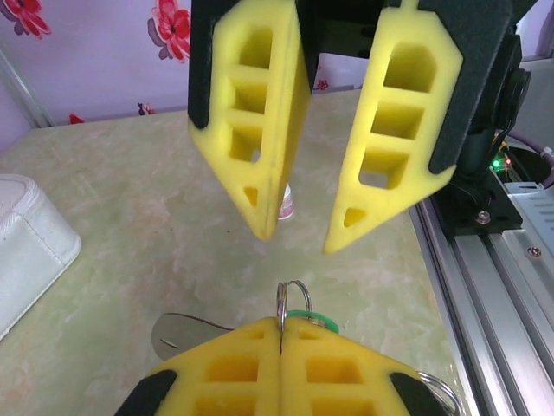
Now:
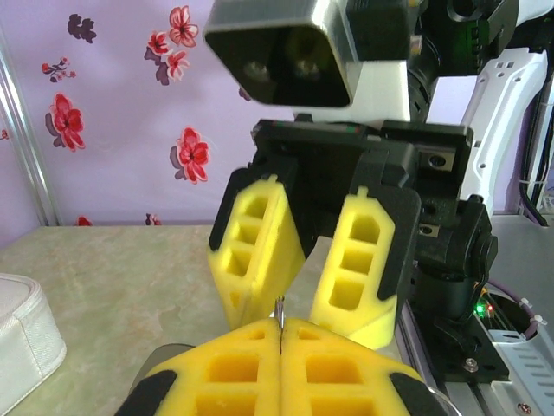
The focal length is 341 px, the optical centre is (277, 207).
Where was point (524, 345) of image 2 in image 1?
[541, 194]
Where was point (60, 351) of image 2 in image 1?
[74, 242]
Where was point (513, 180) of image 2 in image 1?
[553, 14]
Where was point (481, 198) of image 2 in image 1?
[514, 29]
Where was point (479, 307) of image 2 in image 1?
[496, 162]
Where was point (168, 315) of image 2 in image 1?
[173, 200]
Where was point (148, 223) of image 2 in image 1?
[142, 113]
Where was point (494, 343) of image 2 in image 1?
[510, 195]
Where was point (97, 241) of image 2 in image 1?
[92, 137]
